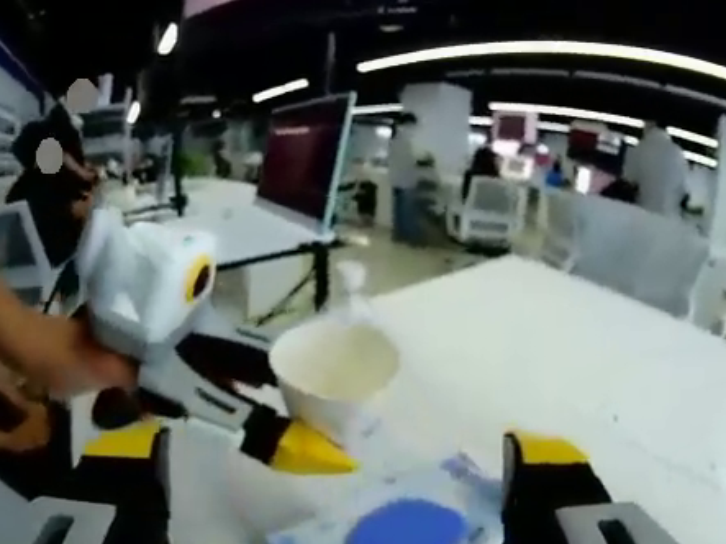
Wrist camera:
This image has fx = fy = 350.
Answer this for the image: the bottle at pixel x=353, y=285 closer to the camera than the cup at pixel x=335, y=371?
No.
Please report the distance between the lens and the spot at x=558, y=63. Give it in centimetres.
375.8 centimetres.
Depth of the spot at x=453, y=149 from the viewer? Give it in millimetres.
5054 millimetres.
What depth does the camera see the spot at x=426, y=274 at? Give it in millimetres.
3056 millimetres.
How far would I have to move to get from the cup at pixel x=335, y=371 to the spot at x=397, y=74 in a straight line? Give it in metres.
5.826 metres.
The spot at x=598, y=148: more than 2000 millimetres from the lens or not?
Yes.
